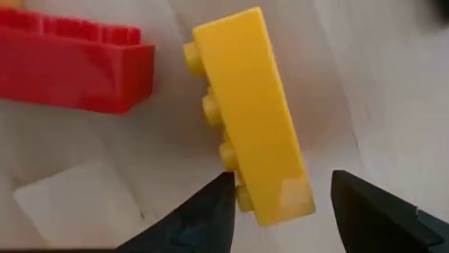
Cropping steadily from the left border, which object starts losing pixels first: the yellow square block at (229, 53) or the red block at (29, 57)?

The red block.

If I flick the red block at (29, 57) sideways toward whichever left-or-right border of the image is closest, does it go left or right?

Left.

